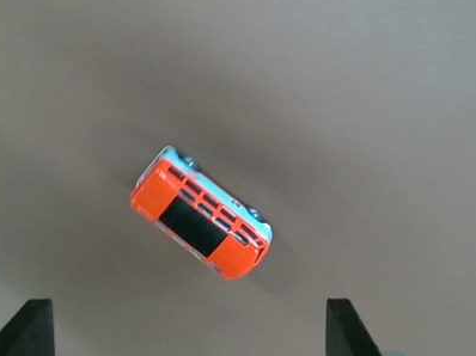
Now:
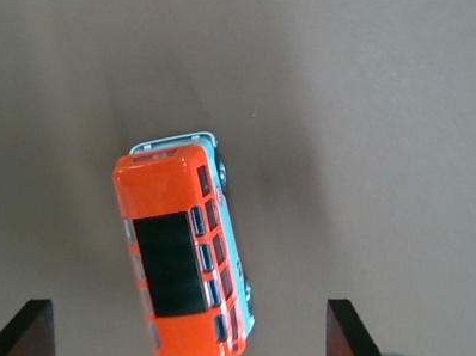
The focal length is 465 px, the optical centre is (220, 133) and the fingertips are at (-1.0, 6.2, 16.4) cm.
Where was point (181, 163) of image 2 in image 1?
[158, 172]
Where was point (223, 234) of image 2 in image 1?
[208, 192]
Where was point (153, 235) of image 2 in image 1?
[172, 216]
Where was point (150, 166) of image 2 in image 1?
[146, 185]
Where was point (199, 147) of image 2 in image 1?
[161, 158]
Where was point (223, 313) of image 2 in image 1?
[236, 229]
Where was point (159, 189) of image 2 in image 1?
[157, 193]
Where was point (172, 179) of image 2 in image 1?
[160, 183]
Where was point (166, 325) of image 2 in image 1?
[215, 257]
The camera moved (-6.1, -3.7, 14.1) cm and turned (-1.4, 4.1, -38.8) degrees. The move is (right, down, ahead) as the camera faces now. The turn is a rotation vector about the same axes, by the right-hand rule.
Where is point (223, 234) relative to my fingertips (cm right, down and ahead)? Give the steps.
In image 1: (208, 192)
Lens distortion: small
Without the rotation = (208, 192) rotated by (1.4, -4.1, 38.8) degrees = (146, 150)
Disparity in y = 150 - 234 = -84 px
Pixels from centre = 150 - 133 = 17 px
Depth = (focal length * move down - pixels from centre * move ahead) / disparity = (465 * (-3.7) - 17 * 14.1) / (-84) = (-1720.5 - 239.7) / (-84) = -1960.2 / (-84) = 23.3 cm
Right of the camera = (x - centre x) * depth / focal length = (223 - 220) * 23.3 / 465 = 0.2 cm
Down from the camera = (y - centre y) * depth / focal length = (234 - 133) * 23.3 / 465 = 5.1 cm
From the fingertips = (right, down, depth) - fingertips = (0.2, 5.1, 23.3) - (-1.0, 6.2, 16.4) = (1.2, -1.1, 6.9) cm
Is that point where the fingertips would close? no
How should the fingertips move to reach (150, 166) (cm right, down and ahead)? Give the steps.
In image 1: (146, 185)
Lens distortion: small
Without the rotation = (146, 185) rotated by (1.4, -4.1, 38.8) degrees = (101, 106)
Disparity in y = 106 - 166 = -60 px
Pixels from centre = 106 - 133 = -27 px
Depth = (focal length * move down - pixels from centre * move ahead) / disparity = (465 * (-3.7) - (-27) * 14.1) / (-60) = (-1720.5 - (-380.7)) / (-60) = -1339.8 / (-60) = 22.3 cm
Right of the camera = (x - centre x) * depth / focal length = (150 - 220) * 22.3 / 465 = -3.4 cm
Down from the camera = (y - centre y) * depth / focal length = (166 - 133) * 22.3 / 465 = 1.6 cm
From the fingertips = (right, down, depth) - fingertips = (-3.4, 1.6, 22.3) - (-1.0, 6.2, 16.4) = (-2.4, -4.6, 5.9) cm
Is that point where the fingertips would close? no
